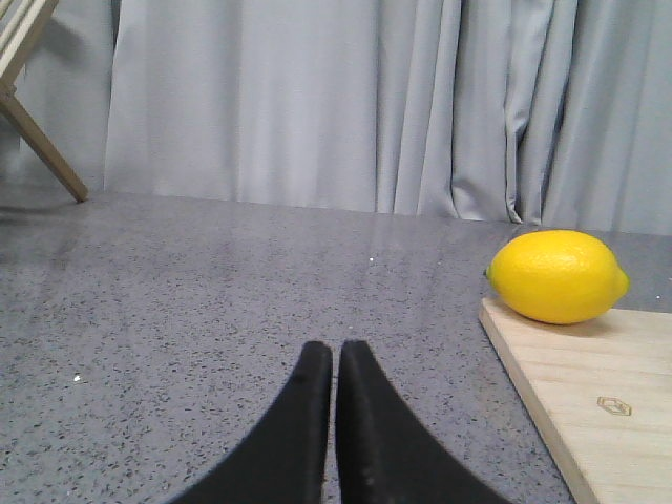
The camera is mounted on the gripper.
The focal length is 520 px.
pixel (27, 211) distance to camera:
60.2 cm
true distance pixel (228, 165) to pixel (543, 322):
48.1 cm
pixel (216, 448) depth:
25.4 cm
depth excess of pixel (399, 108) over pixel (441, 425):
41.3 cm
